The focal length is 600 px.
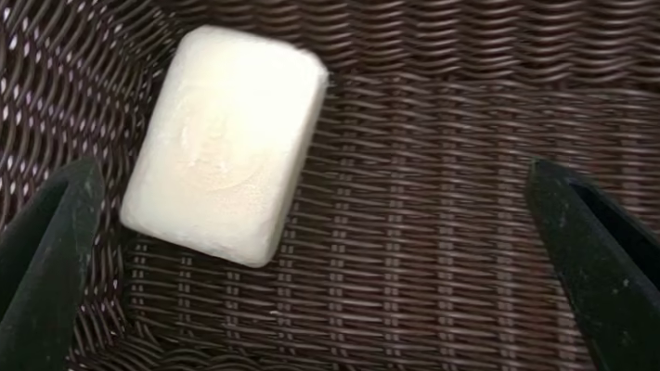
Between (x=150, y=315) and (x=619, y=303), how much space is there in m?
0.197

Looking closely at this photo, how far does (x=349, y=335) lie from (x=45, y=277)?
170 millimetres

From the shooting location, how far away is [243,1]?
23.2cm

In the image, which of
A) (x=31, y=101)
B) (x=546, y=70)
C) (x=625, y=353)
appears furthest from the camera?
(x=546, y=70)

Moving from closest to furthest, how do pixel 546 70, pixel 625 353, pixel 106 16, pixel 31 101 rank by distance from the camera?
pixel 625 353 < pixel 31 101 < pixel 106 16 < pixel 546 70

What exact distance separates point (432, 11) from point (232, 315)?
143 millimetres

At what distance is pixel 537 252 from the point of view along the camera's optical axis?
0.243m

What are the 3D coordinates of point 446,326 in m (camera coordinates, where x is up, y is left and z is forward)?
(-0.055, -0.045, 0.239)

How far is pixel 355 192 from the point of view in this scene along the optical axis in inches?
9.98

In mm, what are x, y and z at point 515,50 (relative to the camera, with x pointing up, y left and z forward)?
(52, -71, 241)

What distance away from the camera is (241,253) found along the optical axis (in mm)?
230

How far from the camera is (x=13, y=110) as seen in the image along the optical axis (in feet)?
0.632

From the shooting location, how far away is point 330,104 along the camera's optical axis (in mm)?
264

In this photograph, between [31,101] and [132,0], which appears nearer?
[31,101]

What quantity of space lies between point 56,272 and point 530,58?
0.207m

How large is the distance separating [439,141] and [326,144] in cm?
4.7

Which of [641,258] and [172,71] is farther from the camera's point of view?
[172,71]

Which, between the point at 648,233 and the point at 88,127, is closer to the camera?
the point at 648,233

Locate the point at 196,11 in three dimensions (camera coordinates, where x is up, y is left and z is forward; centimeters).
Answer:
(7.1, 5.5, 24.1)

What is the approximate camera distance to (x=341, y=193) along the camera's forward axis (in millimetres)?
254

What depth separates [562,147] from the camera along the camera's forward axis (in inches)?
9.91

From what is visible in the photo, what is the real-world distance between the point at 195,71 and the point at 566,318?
6.90 inches

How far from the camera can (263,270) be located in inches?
9.77
